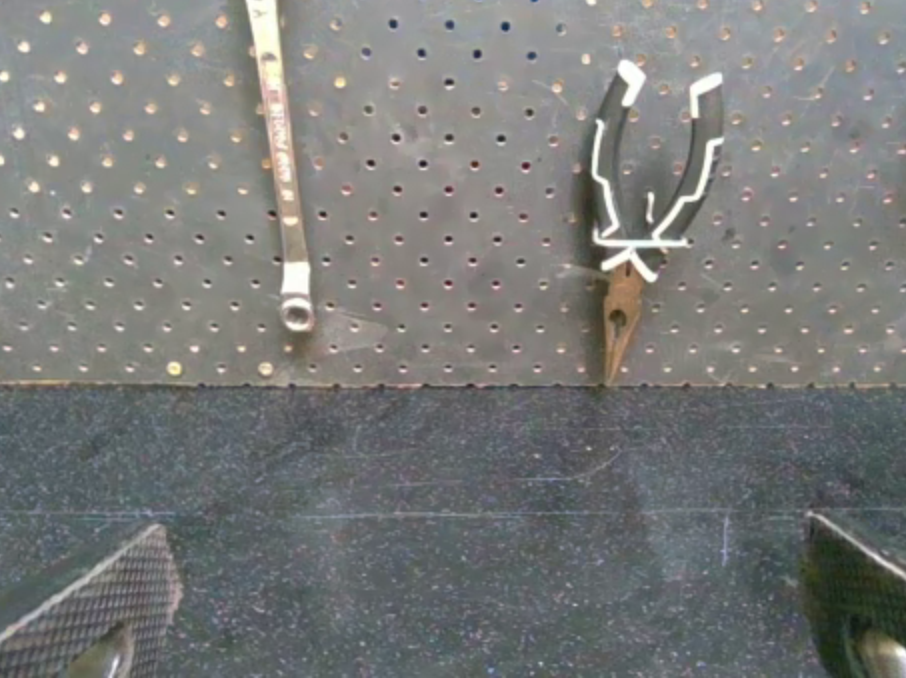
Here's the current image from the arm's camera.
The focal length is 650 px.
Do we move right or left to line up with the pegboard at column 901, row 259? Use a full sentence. Measured against the claw, the pegboard at column 901, row 259 lies right.
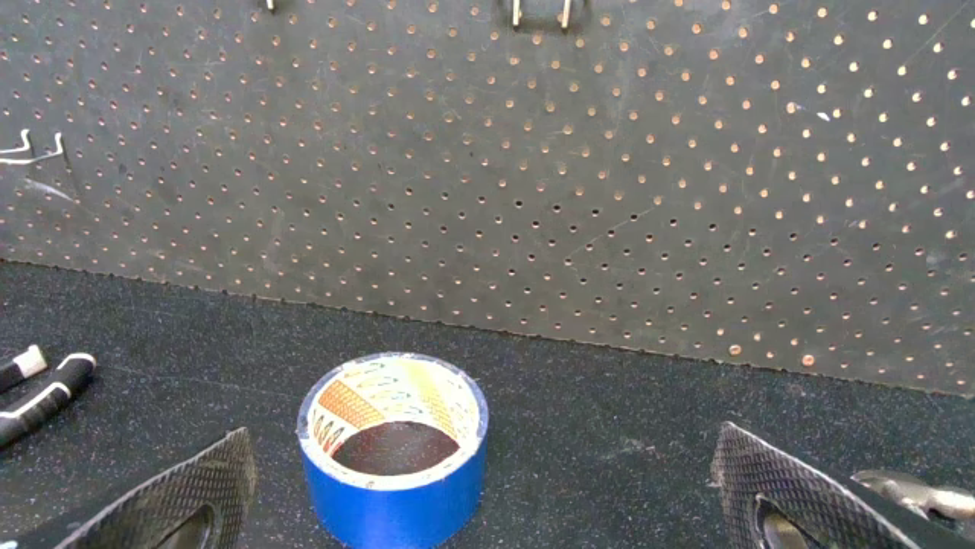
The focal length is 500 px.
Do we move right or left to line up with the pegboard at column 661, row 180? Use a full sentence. Measured against the claw, the pegboard at column 661, row 180 lies right.
